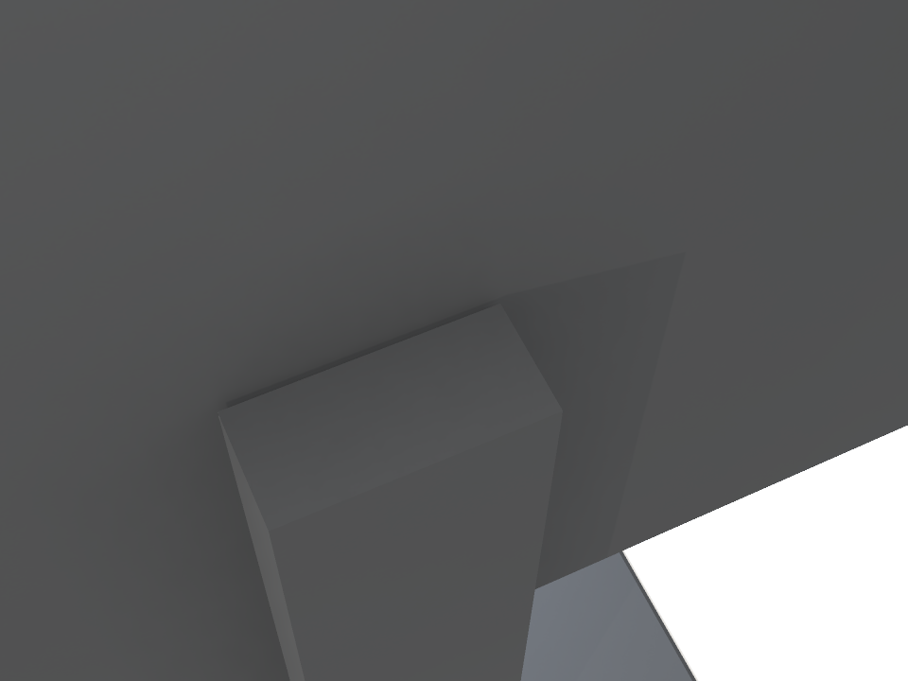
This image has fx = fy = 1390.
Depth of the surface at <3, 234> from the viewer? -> 18.6 cm.
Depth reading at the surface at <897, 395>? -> 39.8 cm.
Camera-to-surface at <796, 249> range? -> 29.4 cm.
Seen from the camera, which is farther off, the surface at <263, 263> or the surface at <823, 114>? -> The surface at <823, 114>.
